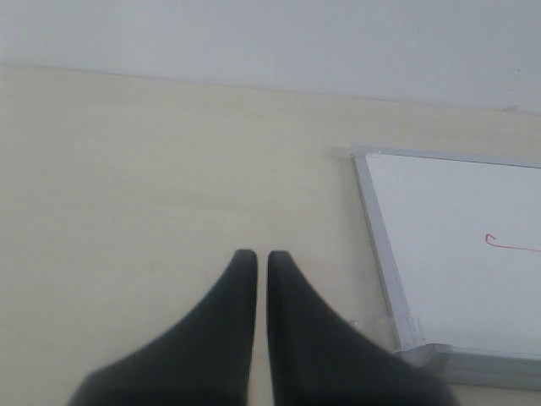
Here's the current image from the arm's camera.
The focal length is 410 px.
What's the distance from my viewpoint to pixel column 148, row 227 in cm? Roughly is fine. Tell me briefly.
The depth is 39 cm.

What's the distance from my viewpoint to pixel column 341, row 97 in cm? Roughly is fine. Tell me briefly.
The depth is 66 cm.

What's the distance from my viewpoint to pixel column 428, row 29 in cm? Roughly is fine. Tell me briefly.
The depth is 59 cm.

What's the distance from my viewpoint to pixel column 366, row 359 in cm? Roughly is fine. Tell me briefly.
The depth is 7 cm.

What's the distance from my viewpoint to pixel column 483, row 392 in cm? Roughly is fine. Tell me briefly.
The depth is 27 cm.

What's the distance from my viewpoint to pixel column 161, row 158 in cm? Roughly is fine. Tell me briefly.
The depth is 48 cm.

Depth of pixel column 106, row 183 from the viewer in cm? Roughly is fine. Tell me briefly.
It's roughly 43 cm from the lens.

